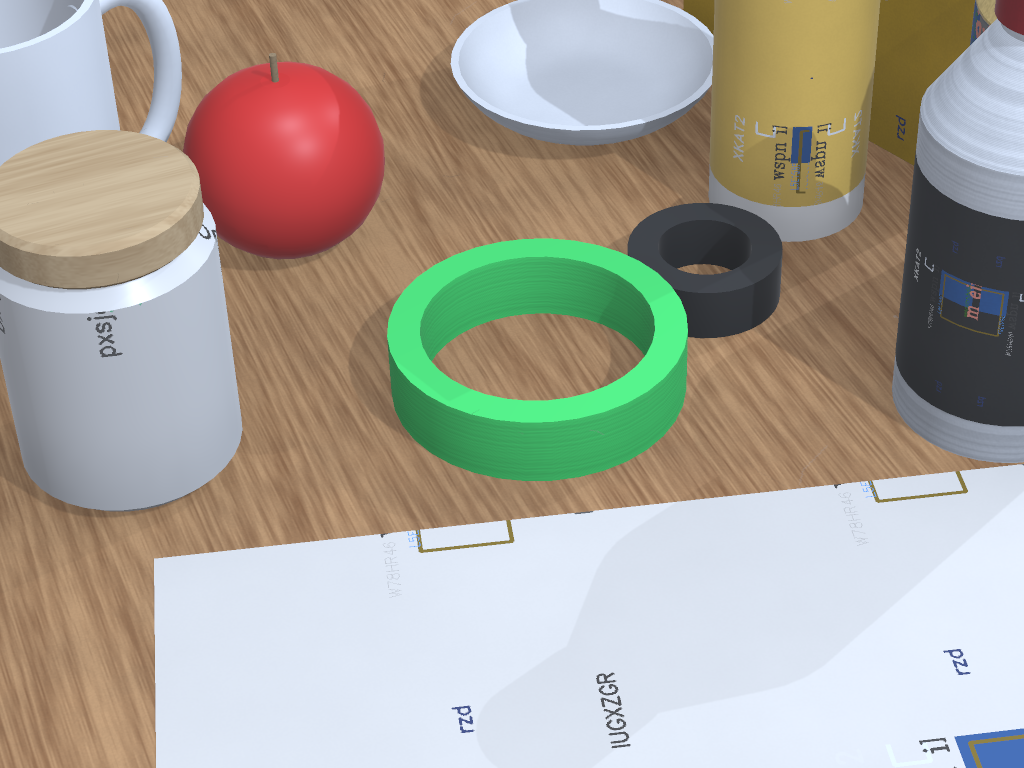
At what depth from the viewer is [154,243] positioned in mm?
643

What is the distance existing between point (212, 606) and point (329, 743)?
0.218 ft

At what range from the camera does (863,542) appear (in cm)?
68.1

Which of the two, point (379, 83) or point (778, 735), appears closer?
point (778, 735)

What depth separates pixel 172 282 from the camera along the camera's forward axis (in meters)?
0.65

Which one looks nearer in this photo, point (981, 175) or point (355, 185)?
point (981, 175)

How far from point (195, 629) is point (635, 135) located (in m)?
0.28

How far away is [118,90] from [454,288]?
0.21 m

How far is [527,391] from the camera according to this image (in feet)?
2.43

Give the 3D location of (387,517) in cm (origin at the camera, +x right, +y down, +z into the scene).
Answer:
(-3.8, 4.1, 69.6)

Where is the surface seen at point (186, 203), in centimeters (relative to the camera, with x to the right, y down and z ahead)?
(-9.4, -5.2, 65.3)

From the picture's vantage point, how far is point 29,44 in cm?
70.3

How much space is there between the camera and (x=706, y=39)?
87.0cm

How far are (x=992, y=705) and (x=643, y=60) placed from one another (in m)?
0.35

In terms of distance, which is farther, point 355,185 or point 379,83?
point 379,83

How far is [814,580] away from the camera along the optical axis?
2.195 ft

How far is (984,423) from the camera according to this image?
2.294ft

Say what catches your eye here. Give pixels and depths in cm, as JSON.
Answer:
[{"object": "bowl", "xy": [584, 68], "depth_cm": 89.0}, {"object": "jar", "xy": [114, 321], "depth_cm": 64.8}]
